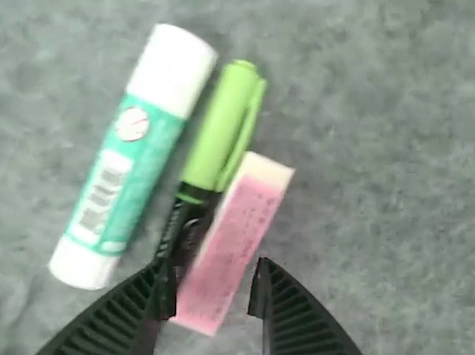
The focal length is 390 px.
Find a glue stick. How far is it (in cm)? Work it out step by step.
Location: (172, 71)
Edges: (68, 284), (190, 33)
Size in pixels = sqrt((190 - 68)^2 + (284 - 33)^2) = 279 px
True size ≈ 8.6 cm
Depth = focal length * true size / size in pixels = 390 * 8.6 / 279 = 12.0 cm
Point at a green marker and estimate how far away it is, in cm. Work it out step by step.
Location: (222, 141)
Edges: (175, 265), (251, 63)
Size in pixels = sqrt((251 - 175)^2 + (265 - 63)^2) = 216 px
True size ≈ 6.8 cm
Depth = focal length * true size / size in pixels = 390 * 6.8 / 216 = 12.3 cm
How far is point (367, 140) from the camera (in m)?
0.136
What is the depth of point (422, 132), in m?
0.136
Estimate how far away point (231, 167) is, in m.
0.125
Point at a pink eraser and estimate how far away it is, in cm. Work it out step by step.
Location: (249, 204)
Edges: (189, 328), (271, 160)
Size in pixels = sqrt((271 - 189)^2 + (328 - 160)^2) = 187 px
True size ≈ 6.0 cm
Depth = focal length * true size / size in pixels = 390 * 6.0 / 187 = 12.5 cm
